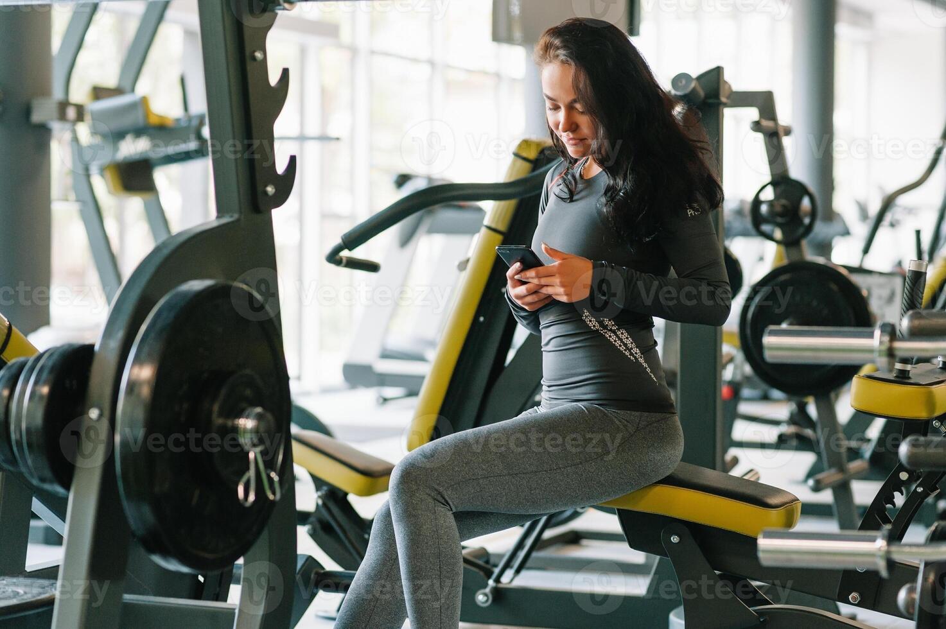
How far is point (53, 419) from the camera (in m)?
3.078
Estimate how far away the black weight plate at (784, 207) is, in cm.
509.5
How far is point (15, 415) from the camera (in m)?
3.094
